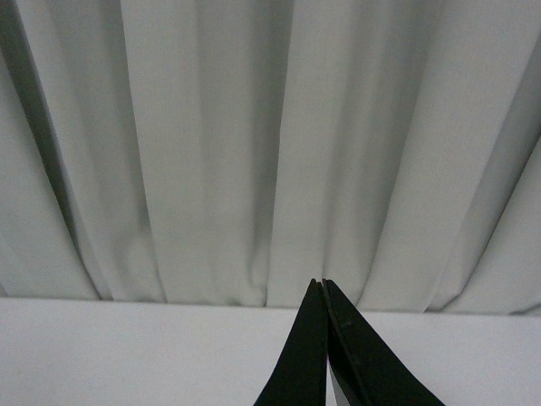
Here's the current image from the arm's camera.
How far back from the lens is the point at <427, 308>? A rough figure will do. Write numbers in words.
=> fifty-one centimetres
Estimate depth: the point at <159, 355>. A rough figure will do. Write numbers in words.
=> forty-five centimetres
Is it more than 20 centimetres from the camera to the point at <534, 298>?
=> yes
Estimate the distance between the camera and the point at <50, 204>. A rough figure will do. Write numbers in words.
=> forty-one centimetres
